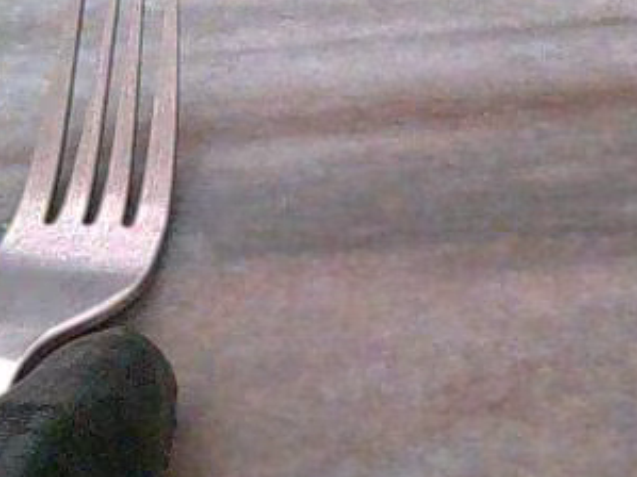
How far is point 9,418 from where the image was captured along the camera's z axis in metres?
0.077

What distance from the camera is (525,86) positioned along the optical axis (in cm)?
13.5

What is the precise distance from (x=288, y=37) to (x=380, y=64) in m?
0.017

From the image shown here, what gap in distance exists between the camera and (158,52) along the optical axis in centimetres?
14.7

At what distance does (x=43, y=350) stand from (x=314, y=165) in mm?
46

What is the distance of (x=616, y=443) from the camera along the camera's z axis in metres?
0.093

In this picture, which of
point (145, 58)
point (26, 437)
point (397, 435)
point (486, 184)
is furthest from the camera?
point (145, 58)

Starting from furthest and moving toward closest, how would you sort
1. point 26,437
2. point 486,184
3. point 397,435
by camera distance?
point 486,184 > point 397,435 > point 26,437

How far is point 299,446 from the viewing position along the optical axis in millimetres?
96

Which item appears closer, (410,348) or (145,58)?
(410,348)

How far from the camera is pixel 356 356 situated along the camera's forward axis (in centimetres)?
10.4

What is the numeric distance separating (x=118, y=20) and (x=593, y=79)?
0.080m

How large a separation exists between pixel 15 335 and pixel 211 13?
71 millimetres

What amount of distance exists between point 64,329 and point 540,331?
5.9 cm

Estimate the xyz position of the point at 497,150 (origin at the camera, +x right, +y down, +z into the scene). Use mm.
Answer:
(26, -13, 126)

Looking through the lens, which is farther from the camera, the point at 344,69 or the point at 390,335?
the point at 344,69

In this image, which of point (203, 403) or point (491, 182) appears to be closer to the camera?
point (203, 403)

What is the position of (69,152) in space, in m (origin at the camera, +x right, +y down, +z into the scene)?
(-0.037, -0.013, 0.133)

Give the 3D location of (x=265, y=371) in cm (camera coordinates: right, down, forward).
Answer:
(-0.6, 1.6, 10.4)

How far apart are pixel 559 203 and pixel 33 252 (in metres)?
0.072

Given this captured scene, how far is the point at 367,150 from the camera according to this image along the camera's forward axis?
0.420 feet

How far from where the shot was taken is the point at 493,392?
9.9 cm

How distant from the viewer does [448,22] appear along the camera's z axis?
5.82 inches
